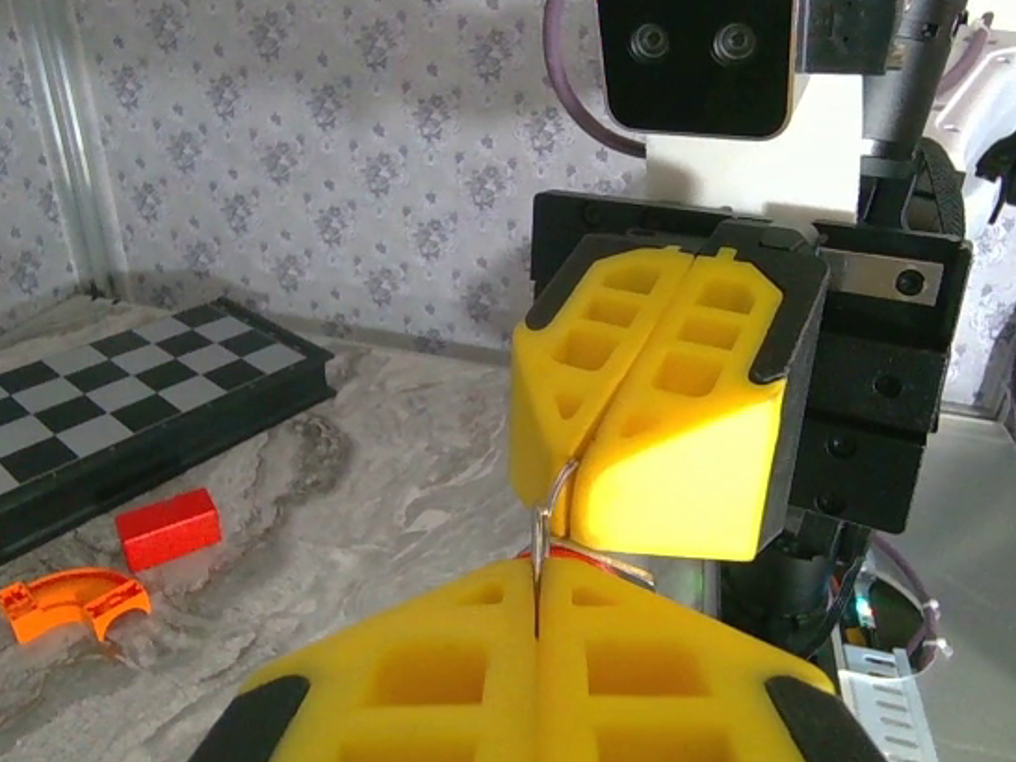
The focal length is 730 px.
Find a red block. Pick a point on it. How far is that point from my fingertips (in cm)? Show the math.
Where the fingertips would meet: at (533, 604), depth: about 9.3 cm
Red block: at (162, 532), depth: about 48.1 cm
Ahead = object depth - fingertip depth = 48.1 - 9.3 = 38.8 cm
Right of the fingertips: about -24.1 cm
Down from the fingertips: about 9.9 cm
Straight-line distance = sqrt(ahead^2 + right^2 + down^2) = sqrt(38.8^2 + (-24.1)^2 + 9.9^2) = 46.7 cm
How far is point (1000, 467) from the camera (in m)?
0.644
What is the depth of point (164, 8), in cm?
74.1
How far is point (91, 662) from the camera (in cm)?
42.0
